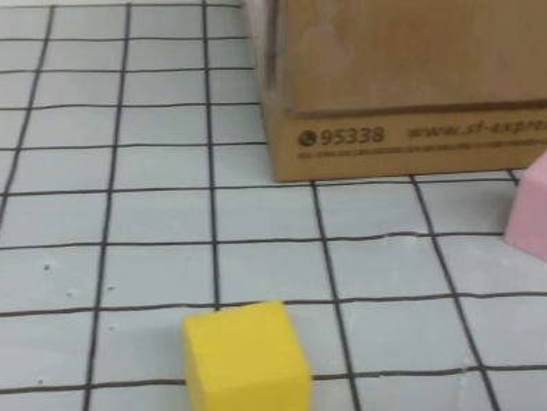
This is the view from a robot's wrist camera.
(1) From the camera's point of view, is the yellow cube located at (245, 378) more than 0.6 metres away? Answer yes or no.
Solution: No
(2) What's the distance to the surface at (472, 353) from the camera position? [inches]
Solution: 12.6 inches
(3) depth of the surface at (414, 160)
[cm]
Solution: 40.5 centimetres
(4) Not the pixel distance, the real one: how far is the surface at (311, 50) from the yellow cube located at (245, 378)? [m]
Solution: 0.157 metres
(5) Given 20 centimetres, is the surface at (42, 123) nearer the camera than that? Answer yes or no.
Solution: No
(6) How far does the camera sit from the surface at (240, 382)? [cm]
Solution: 25.4 centimetres
